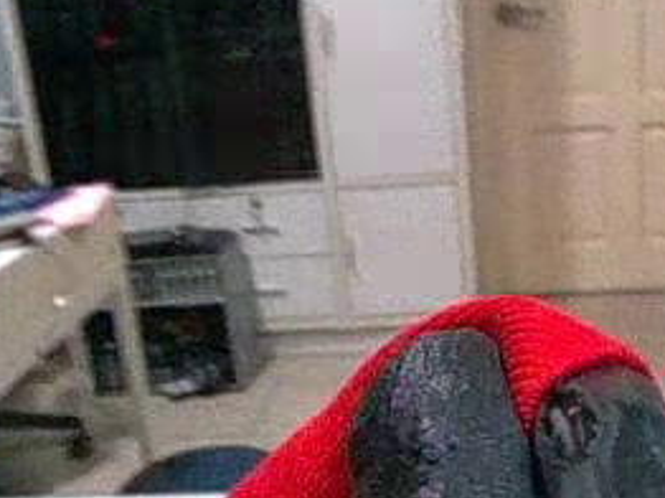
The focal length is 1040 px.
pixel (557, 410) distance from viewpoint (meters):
0.077
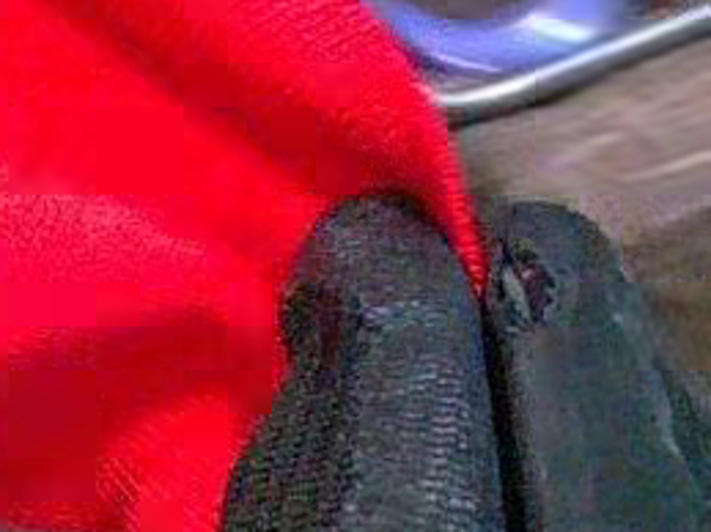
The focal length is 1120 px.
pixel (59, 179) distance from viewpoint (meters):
0.116
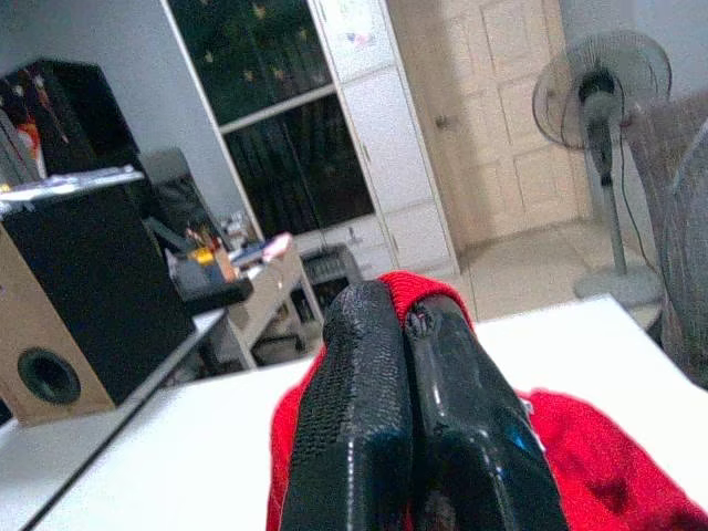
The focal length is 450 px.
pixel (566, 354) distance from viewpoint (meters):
0.505
